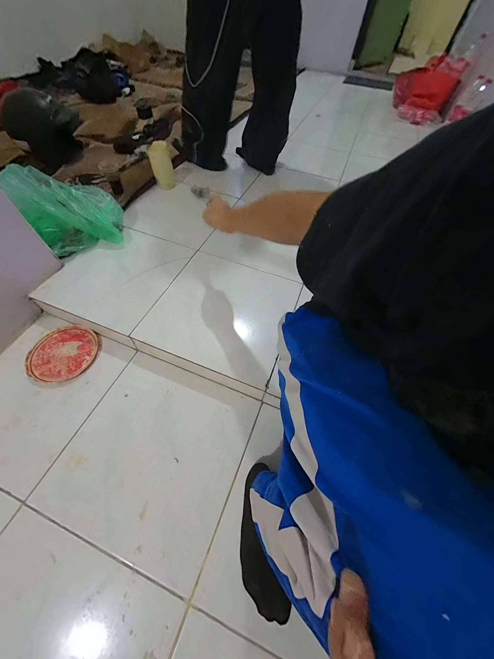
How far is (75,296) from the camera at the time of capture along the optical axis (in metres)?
0.693

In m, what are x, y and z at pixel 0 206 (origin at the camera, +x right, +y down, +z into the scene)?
(-0.636, -0.318, 0.582)

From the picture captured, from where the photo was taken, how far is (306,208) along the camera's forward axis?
33.0 centimetres

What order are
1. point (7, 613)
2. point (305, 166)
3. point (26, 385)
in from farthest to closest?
point (305, 166) > point (26, 385) > point (7, 613)

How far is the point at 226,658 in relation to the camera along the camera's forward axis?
0.401 meters

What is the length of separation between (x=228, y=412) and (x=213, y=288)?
38.2 centimetres

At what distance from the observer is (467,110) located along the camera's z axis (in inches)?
49.14

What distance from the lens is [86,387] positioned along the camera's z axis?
2.089 feet

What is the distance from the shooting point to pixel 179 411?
0.610m

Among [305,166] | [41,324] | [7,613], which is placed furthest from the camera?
[305,166]

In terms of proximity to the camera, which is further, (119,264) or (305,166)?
(305,166)

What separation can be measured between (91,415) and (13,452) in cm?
17.9

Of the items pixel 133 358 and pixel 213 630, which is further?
pixel 133 358

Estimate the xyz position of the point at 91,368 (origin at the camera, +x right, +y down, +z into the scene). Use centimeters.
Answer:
(-45.7, 11.4, 66.1)

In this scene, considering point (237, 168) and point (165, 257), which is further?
point (237, 168)

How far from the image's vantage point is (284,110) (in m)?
1.200

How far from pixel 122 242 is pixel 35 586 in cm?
92.1

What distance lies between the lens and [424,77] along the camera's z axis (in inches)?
63.55

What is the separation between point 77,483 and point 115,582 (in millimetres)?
210

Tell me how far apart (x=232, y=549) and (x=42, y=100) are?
6.623 ft

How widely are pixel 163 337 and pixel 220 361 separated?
0.183 meters

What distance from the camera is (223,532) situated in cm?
48.1

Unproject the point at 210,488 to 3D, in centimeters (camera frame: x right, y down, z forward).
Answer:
(-8.5, 37.3, 52.8)
